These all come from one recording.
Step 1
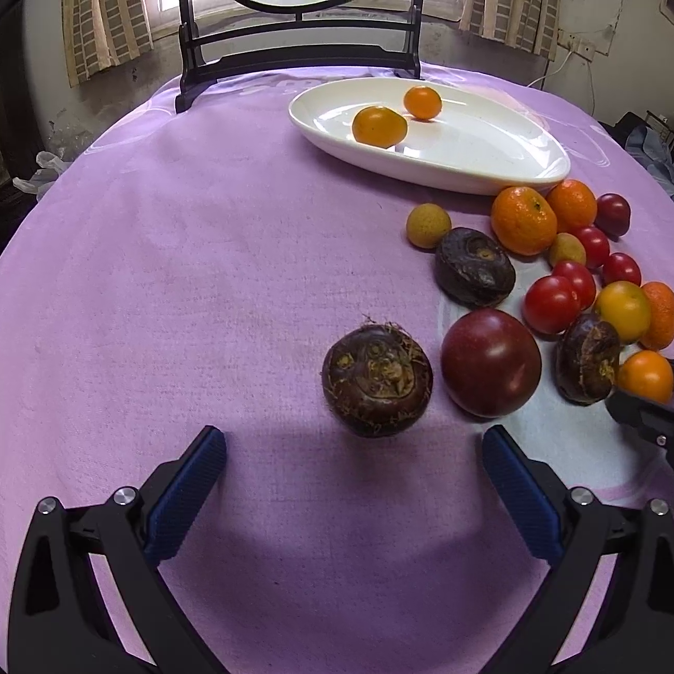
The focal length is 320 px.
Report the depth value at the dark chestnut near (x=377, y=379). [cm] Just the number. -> 11.0
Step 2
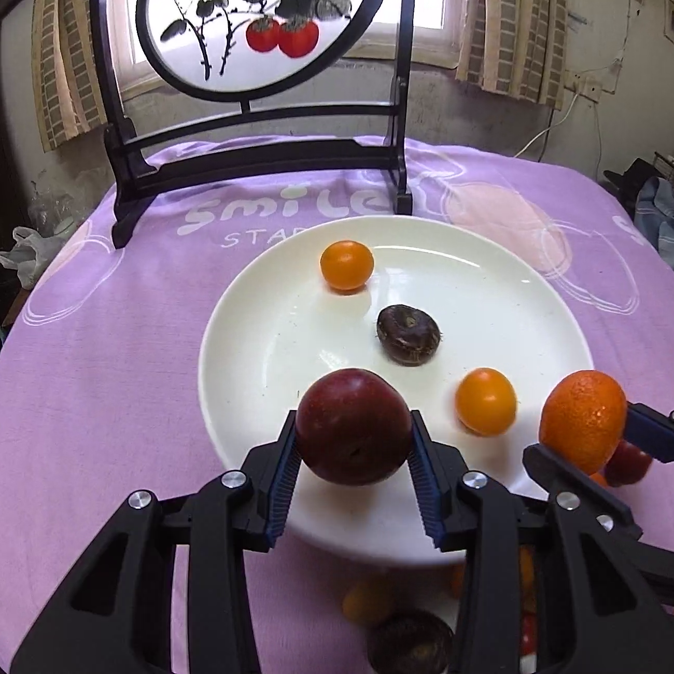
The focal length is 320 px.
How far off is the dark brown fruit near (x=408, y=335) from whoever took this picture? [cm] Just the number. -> 19.3
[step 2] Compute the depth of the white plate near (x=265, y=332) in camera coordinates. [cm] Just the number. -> 21.4
